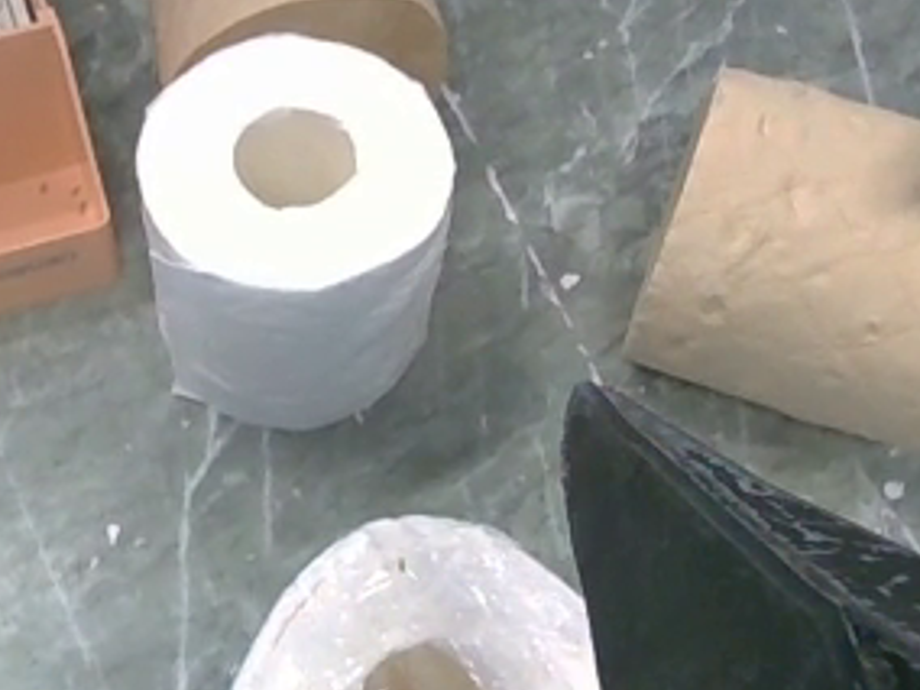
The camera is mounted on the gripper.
The arm sets a ruler down so it separates the tan-brown roll at 827,289 from the white roll at 296,166. Which side of the ruler is the tan-brown roll at 827,289 on in the image, right or left?
Right
If we keep only the pixel columns to the right of the white roll at 296,166's center, is the tan-brown roll at 827,289's center kept?
Yes
